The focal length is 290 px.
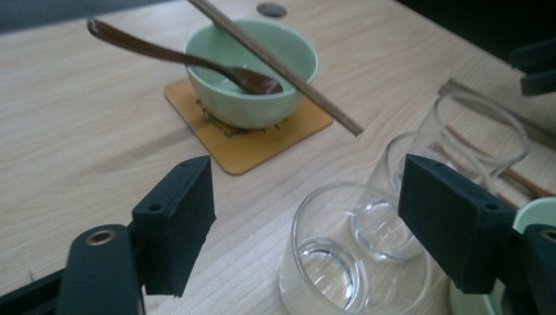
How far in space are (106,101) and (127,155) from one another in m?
0.076

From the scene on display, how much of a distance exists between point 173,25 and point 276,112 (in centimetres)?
24.2

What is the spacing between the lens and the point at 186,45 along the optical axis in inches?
9.80

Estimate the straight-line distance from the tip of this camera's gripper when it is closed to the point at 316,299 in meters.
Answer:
0.059

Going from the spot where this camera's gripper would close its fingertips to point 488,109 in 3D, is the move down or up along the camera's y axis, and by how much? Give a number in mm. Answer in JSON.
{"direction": "up", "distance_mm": 47}

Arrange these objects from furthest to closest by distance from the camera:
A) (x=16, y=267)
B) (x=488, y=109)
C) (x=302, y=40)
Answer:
(x=302, y=40) → (x=488, y=109) → (x=16, y=267)

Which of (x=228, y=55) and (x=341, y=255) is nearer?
(x=341, y=255)

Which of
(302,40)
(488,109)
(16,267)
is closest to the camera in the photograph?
(16,267)

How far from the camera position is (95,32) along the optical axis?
0.178m

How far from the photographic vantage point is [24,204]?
0.214 metres

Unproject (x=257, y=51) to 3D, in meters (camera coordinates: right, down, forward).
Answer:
(-0.019, -0.094, 0.252)

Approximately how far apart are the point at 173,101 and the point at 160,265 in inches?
10.07

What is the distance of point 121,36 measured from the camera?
0.189 meters

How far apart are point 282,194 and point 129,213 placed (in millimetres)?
125

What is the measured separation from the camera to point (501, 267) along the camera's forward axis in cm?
6.8

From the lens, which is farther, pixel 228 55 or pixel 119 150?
pixel 228 55

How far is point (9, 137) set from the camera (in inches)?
9.72

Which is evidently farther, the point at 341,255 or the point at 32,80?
the point at 32,80

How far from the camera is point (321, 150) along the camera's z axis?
289 millimetres

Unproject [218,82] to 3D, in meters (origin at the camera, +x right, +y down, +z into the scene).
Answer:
(-0.064, -0.080, 0.302)

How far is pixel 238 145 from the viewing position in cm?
27.3

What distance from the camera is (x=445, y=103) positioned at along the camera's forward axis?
9.35 inches

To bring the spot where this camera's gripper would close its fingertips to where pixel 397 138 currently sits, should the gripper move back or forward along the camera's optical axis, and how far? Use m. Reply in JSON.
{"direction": "forward", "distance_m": 0.081}

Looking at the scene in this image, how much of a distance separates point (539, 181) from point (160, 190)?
1.301 ft

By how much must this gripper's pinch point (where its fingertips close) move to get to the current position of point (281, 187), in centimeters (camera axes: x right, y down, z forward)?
(-0.7, 1.9, 14.3)

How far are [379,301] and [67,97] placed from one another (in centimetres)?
33.7

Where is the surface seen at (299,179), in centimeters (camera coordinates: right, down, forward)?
(1.9, 2.0, 26.4)
